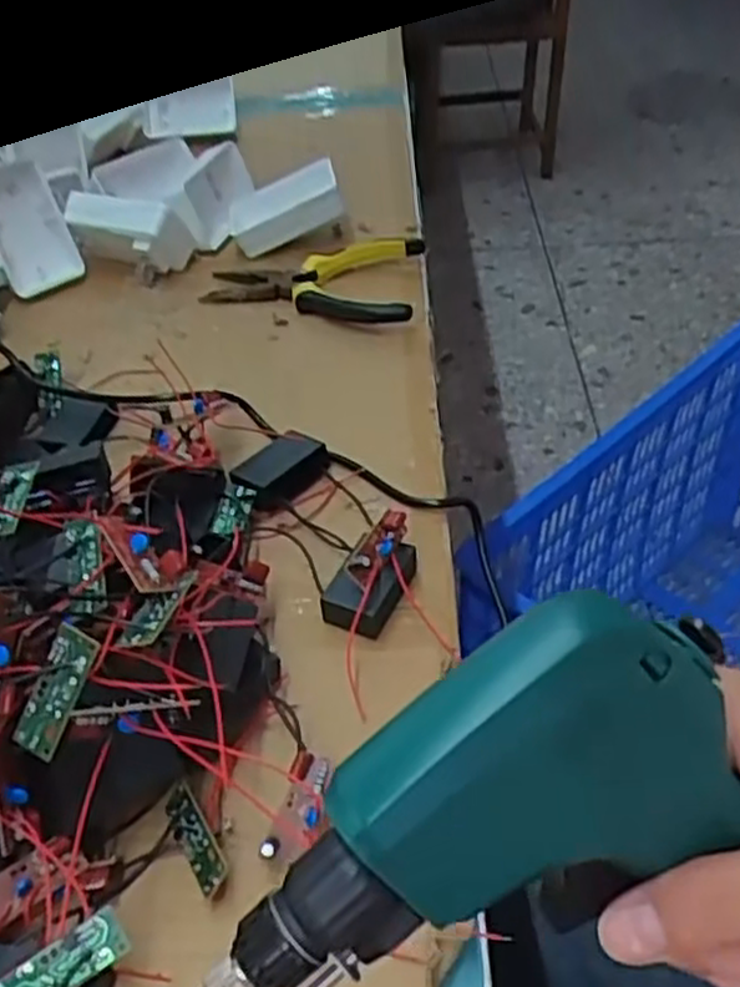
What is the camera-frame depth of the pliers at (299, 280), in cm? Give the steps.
Edges: (202, 302), (405, 302)
Real size parallel to the image plane ~ 14.5 cm
Apparent size = 405 - 202 = 203 px
Focal length ~ 890 px
Distance = focal length * real size / apparent size = 890 * 14.5 / 203 = 63.6 cm
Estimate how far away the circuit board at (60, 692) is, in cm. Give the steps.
Edges: (84, 631), (30, 754)
Real size parallel to the image plane ~ 4.6 cm
Apparent size = sqrt((84 - 30)**2 + (754 - 631)**2) = 134 px
Distance = focal length * real size / apparent size = 890 * 4.6 / 134 = 30.6 cm
